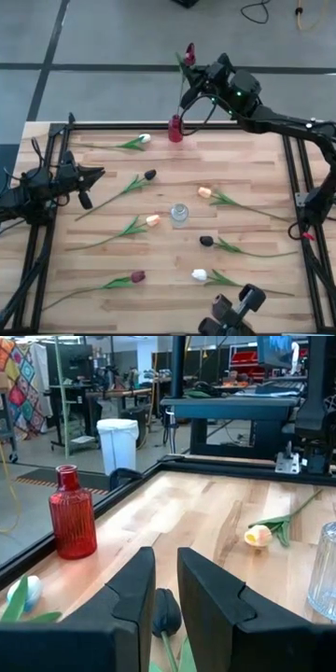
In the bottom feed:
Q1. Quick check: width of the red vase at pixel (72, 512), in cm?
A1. ~5.9cm

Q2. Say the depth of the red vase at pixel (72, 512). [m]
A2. ~0.404m

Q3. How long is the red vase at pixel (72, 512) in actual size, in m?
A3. ~0.133m

